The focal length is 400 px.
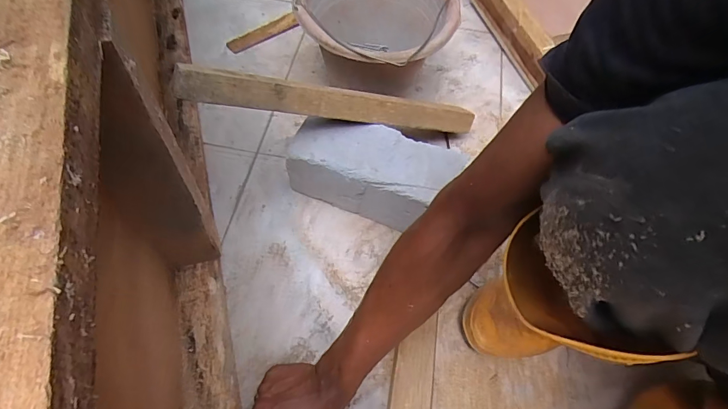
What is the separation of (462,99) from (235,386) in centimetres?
59.5

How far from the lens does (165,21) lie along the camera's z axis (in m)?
0.76

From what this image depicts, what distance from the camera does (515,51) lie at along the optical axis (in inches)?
29.70

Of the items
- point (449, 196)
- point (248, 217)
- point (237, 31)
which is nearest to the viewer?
point (449, 196)

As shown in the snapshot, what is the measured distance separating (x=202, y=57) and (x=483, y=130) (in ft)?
1.77

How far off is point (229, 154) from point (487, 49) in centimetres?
54.5

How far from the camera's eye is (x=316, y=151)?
537mm

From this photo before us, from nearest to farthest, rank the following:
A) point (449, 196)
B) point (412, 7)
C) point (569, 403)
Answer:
point (449, 196)
point (569, 403)
point (412, 7)

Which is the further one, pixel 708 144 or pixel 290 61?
pixel 290 61

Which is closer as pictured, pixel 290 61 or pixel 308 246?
pixel 308 246

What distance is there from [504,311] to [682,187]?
0.36 metres

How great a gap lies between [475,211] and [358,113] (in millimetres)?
275

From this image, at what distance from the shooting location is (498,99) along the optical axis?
0.74 m

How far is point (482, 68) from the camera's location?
772mm

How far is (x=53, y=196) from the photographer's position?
0.15 m

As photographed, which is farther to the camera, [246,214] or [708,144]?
[246,214]

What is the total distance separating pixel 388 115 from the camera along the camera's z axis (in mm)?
571

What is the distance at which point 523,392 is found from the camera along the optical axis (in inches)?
19.55

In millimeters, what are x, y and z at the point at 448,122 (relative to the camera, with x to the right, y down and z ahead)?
(133, -129, 623)

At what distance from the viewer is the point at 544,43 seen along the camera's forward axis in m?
0.70

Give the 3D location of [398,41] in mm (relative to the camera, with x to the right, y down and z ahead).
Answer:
(66, -313, 763)

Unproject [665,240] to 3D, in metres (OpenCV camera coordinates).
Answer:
(0.124, 0.015, 0.163)

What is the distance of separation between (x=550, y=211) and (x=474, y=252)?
0.15 metres
